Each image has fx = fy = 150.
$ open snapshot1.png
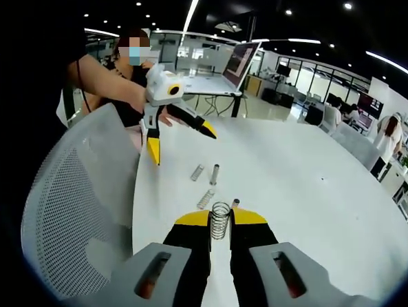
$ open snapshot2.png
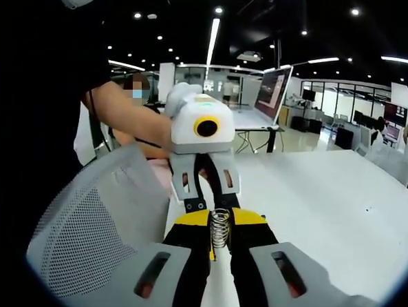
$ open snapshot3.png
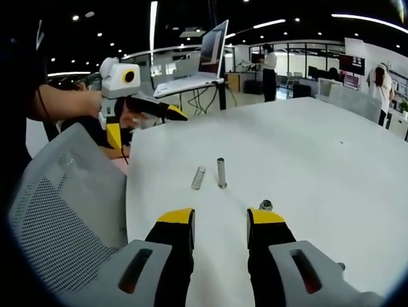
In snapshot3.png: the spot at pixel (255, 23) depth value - 3.02m.
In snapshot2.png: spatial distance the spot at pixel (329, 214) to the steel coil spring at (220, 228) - 0.38m.
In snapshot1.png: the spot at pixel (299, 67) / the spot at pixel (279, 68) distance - 1.56m.
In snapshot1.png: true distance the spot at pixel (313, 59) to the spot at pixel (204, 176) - 6.26m.
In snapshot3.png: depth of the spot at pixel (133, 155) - 0.40m.
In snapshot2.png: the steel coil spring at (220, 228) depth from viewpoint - 0.11m.
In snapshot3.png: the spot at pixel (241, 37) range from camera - 4.23m.
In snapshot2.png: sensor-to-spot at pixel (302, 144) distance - 2.94m.
